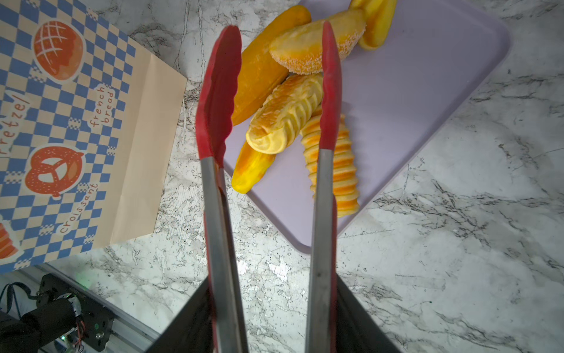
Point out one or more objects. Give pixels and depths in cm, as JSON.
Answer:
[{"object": "lavender tray", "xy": [412, 91], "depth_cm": 27.2}]

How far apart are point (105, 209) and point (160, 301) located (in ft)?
0.627

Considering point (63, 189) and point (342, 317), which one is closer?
point (342, 317)

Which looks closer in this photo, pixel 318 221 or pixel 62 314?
pixel 318 221

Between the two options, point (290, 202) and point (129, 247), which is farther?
point (129, 247)

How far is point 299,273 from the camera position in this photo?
0.987ft

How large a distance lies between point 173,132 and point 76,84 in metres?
0.160

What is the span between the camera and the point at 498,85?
252 millimetres

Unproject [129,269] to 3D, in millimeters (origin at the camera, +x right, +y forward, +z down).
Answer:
(-278, 379, 179)

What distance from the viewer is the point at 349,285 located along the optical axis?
0.928 ft

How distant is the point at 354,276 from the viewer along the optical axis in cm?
28.2

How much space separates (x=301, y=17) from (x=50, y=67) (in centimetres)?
28.1

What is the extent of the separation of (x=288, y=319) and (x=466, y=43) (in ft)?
1.435

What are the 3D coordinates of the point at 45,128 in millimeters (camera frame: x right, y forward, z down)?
(-227, 196, -38)

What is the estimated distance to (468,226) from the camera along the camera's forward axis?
25.2 centimetres

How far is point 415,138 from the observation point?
0.269 m

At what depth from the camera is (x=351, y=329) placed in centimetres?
6.7

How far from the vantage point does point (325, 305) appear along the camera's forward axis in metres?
0.070
